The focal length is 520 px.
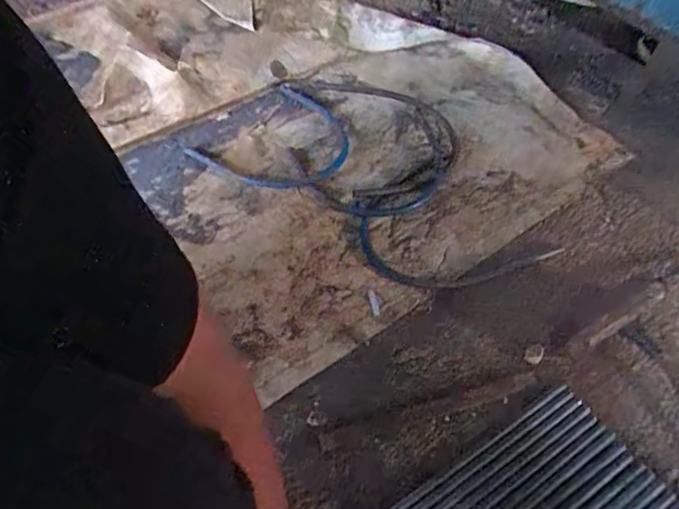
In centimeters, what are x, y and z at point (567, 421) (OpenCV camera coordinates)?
(26.5, 19.4, 60.8)

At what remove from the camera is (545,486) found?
0.571 m

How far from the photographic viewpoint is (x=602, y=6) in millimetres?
1169

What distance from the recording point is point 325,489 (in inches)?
22.41

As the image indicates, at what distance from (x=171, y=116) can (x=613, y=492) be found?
0.847 metres

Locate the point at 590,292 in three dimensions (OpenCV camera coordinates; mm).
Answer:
(345, 52, 719)

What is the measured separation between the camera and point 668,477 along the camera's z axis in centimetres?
57.8

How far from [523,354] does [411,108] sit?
0.464m

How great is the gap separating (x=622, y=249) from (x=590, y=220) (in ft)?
0.206

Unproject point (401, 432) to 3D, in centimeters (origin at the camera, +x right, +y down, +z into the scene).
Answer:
(7.2, 20.6, 60.8)

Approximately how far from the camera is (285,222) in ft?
2.579

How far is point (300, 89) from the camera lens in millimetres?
1011

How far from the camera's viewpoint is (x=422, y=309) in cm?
70.3

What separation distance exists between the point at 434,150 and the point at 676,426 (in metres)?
0.513

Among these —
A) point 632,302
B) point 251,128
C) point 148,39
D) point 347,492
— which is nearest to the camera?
point 347,492

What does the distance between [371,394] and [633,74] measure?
0.877 meters

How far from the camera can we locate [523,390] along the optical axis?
0.635m

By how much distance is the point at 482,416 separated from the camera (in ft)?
2.031

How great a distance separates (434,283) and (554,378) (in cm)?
19.3

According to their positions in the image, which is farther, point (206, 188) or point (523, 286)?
point (206, 188)

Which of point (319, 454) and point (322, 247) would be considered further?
point (322, 247)

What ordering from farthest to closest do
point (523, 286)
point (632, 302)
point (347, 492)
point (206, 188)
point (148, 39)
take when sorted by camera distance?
point (148, 39) > point (206, 188) > point (523, 286) > point (632, 302) > point (347, 492)

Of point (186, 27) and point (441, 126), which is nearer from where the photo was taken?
point (441, 126)
